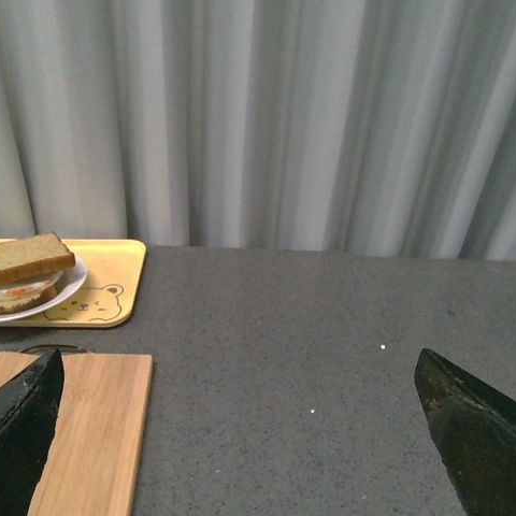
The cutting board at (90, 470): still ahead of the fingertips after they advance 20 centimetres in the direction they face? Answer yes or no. no
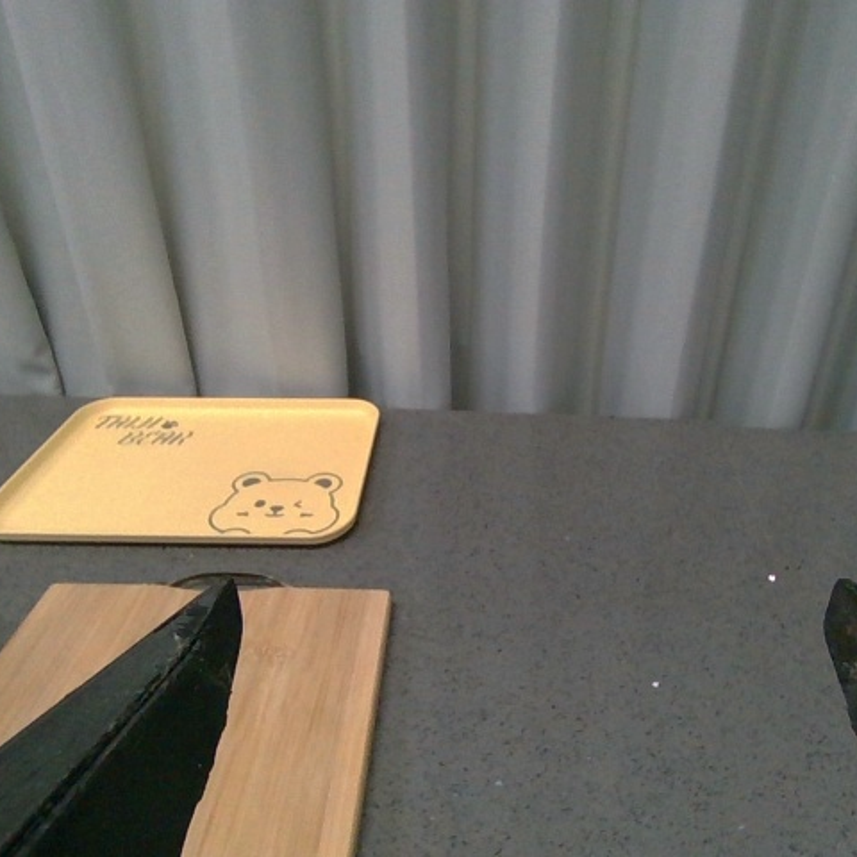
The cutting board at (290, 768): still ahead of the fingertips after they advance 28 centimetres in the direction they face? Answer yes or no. no
